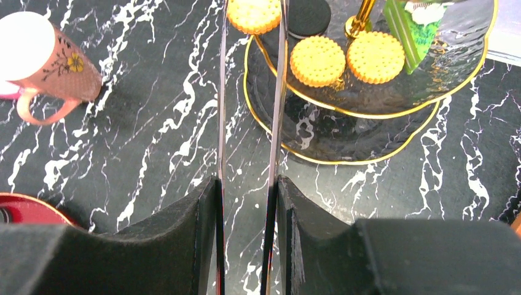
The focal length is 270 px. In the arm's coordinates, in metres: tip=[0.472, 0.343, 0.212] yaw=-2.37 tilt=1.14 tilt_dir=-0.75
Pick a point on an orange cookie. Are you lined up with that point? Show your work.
Orange cookie: at (317, 59)
Spot straight below the gripper: (269, 203)
Gap right in the picture ≈ 0.052 m
Gap up in the picture ≈ 0.114 m
Picture right, in the arm's axes = (cos(yaw), sin(yaw)) = (cos(-2.37), sin(-2.37)) = (-0.717, -0.697)
Picture up, in the arm's axes = (-sin(yaw), cos(yaw)) = (0.697, -0.717)
Move = gap right × picture right + gap up × picture up = 0.052 × (-0.717, -0.697) + 0.114 × (0.697, -0.717) = (0.042, -0.118) m
Target = tip + move = (0.472, 0.343) + (0.042, -0.118) = (0.514, 0.225) m
Distance to move = √(0.042² + (-0.118)²) = 0.125 m
Lined up (within 0.02 m)? 0.125 ≥ 0.02, so no
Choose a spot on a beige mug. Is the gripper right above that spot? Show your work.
Beige mug: at (46, 64)
Spot straight below the gripper: (269, 203)
Gap right in the picture ≈ -0.230 m
Gap up in the picture ≈ 0.143 m
Picture right, in the arm's axes = (cos(yaw), sin(yaw)) = (cos(-2.37), sin(-2.37)) = (-0.717, -0.697)
Picture up, in the arm's axes = (-sin(yaw), cos(yaw)) = (0.697, -0.717)
Move = gap right × picture right + gap up × picture up = -0.230 × (-0.717, -0.697) + 0.143 × (0.697, -0.717) = (0.265, 0.058) m
Target = tip + move = (0.472, 0.343) + (0.265, 0.058) = (0.737, 0.401) m
Distance to move = √(0.265² + 0.058²) = 0.271 m
Lined up (within 0.02 m)? 0.271 ≥ 0.02, so no
